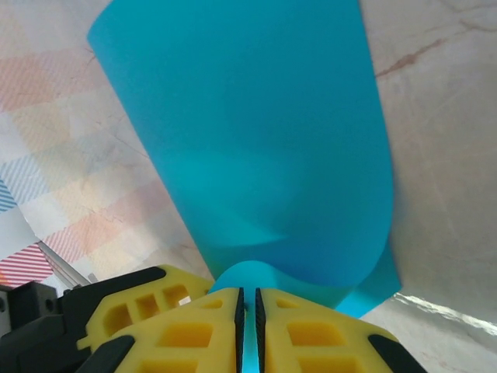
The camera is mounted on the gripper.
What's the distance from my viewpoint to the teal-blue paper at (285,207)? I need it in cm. approx. 9.3 centimetres
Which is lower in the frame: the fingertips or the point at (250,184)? the fingertips
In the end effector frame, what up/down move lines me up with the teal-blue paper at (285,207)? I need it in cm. up by 2.6 centimetres
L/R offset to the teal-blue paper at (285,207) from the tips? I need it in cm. right by 1.1 centimetres
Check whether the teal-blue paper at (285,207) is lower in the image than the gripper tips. no
